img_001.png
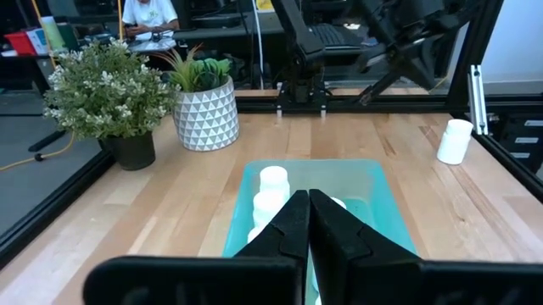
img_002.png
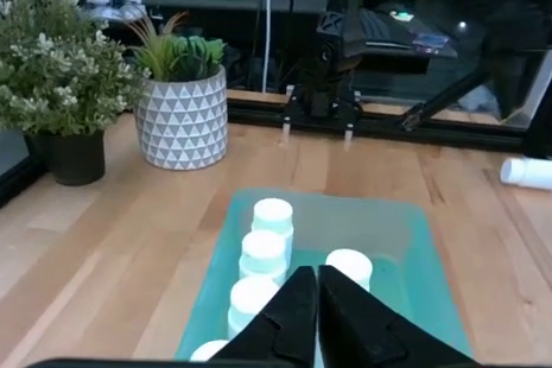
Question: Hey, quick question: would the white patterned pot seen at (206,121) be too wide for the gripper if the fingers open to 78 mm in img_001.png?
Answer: yes

